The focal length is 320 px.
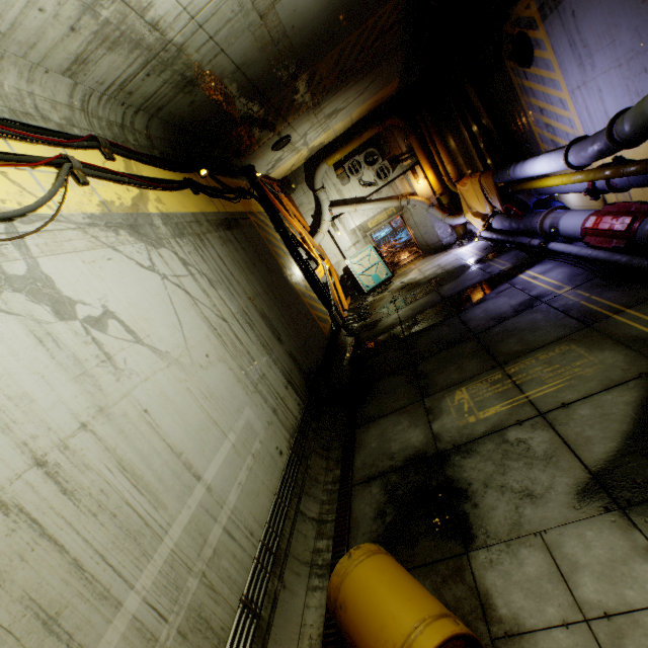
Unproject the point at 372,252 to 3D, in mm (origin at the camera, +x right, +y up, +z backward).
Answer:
(2468, 3663, -16625)

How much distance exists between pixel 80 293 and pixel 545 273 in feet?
30.0

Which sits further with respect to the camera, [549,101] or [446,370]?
[549,101]

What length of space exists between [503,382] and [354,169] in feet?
43.2

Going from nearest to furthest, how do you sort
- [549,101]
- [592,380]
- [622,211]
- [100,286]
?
[100,286]
[592,380]
[622,211]
[549,101]

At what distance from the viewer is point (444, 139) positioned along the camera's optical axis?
1422 cm

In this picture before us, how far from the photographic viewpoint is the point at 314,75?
843 cm

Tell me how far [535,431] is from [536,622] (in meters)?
2.13

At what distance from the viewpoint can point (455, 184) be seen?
1445 centimetres

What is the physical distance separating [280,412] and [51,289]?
12.2 ft

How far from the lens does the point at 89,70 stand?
4469mm

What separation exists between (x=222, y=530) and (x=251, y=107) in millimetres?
8880

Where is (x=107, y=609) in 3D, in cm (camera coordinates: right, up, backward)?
(-159, -210, -238)

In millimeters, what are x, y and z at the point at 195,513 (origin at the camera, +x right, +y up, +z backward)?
(-1331, -1973, -3367)

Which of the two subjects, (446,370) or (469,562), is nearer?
(469,562)

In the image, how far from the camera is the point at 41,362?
279cm

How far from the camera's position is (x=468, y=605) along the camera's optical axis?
3035 millimetres

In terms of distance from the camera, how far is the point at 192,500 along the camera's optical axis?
3.41m

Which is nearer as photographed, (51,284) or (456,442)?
(51,284)

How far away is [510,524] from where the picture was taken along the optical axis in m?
3.44

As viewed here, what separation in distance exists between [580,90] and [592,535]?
8834 mm

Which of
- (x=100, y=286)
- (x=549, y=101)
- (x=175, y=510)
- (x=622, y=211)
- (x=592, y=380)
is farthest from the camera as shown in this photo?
(x=549, y=101)

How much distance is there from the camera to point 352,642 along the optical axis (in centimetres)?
275
